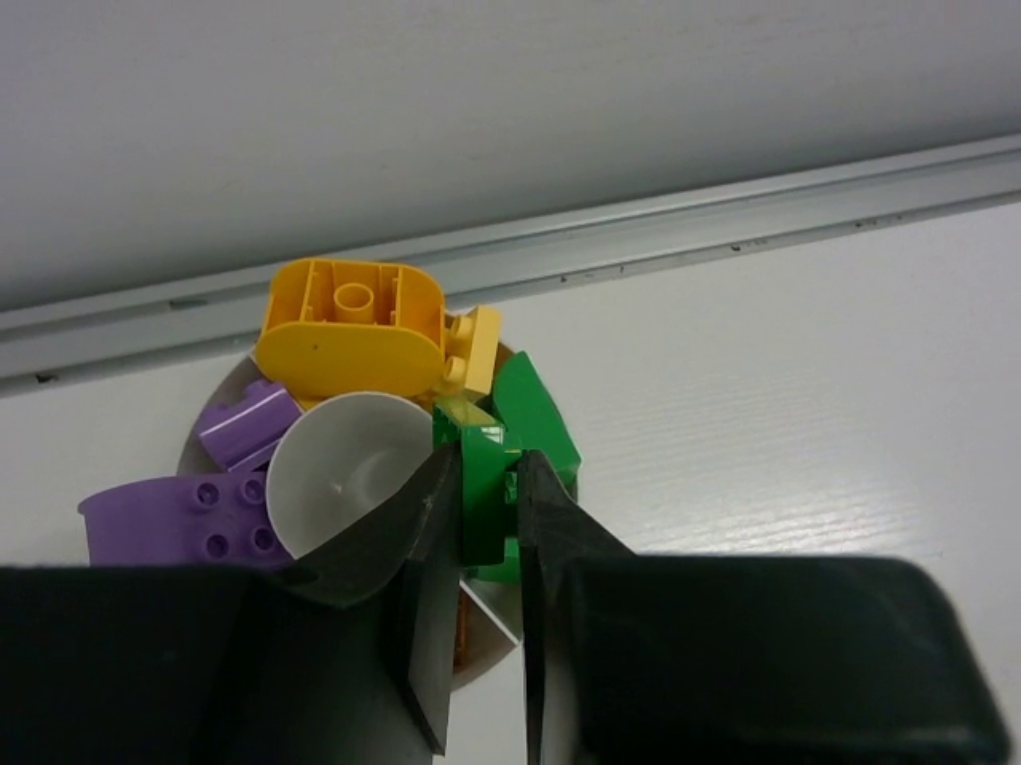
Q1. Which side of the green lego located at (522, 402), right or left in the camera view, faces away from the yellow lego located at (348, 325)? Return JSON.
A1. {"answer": "right"}

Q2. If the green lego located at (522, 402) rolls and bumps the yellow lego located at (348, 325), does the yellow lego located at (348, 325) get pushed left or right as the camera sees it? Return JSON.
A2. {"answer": "left"}

